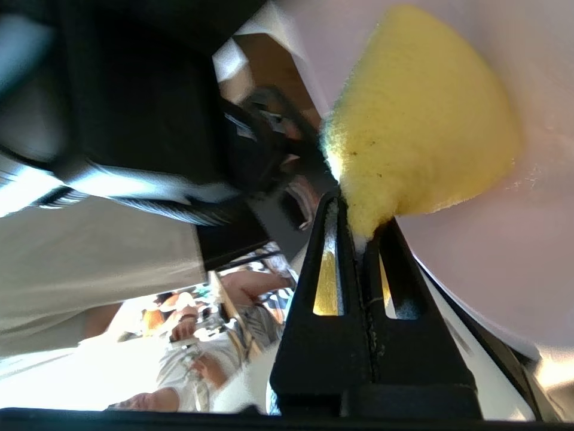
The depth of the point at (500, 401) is 33 centimeters.
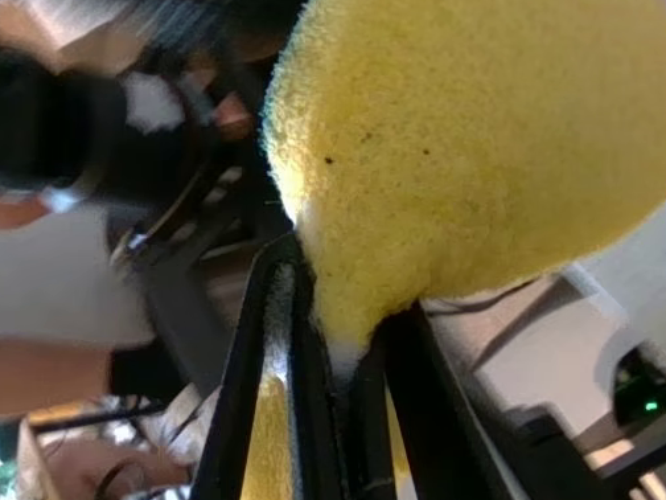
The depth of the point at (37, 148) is 43 centimeters.
